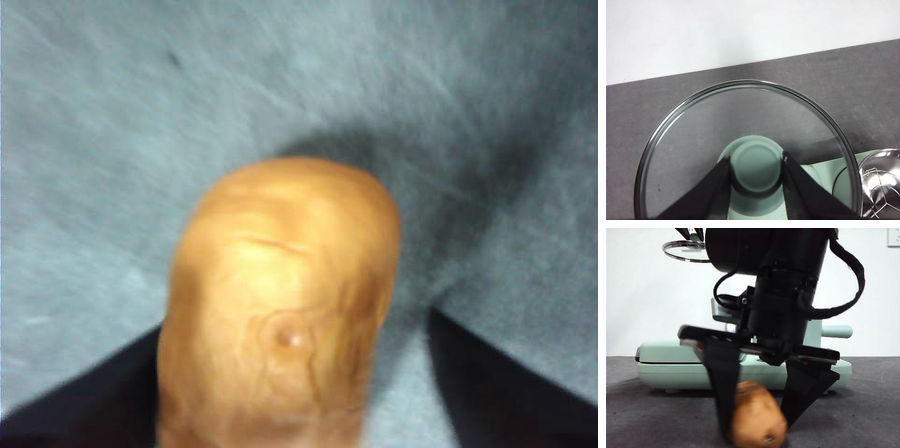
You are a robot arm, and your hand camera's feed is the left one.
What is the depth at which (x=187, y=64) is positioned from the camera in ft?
0.394

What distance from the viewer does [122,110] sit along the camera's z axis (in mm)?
126

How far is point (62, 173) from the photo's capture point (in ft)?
0.435

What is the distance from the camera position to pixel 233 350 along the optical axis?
0.077 metres

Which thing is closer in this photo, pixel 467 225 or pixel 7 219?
pixel 467 225

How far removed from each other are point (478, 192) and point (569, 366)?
2.24 inches

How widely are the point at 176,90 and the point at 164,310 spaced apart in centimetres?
6.9

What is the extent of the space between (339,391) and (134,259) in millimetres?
85

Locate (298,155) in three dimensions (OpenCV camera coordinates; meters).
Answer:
(-0.002, -0.019, 0.120)

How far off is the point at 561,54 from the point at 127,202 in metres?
0.127

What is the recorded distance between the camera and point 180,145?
0.409ft

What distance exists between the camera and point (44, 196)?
0.135 metres

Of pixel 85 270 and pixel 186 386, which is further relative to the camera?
pixel 85 270

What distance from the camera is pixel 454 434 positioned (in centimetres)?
10.3

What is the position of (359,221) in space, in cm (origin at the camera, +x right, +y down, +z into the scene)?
(1.0, 0.0, 7.9)

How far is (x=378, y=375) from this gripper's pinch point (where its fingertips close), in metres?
0.028

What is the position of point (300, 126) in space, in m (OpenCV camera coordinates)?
(-0.002, -0.027, 0.118)

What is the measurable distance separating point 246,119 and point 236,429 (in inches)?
3.16

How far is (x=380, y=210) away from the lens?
0.085 metres

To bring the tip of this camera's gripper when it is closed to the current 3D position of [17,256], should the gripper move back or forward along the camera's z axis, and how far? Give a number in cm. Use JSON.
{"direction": "forward", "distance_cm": 1.8}

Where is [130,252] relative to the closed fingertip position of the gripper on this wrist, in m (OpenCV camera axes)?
(-0.057, -0.020, 0.011)

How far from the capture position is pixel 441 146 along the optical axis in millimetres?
114

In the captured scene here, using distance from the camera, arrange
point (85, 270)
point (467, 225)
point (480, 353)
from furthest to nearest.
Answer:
point (85, 270) > point (467, 225) > point (480, 353)

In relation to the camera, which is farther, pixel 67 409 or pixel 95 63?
pixel 95 63

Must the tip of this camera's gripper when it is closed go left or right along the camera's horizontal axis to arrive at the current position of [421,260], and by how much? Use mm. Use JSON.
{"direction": "right", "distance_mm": 32}

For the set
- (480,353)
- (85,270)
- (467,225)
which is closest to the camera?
(480,353)

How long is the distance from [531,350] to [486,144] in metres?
0.060
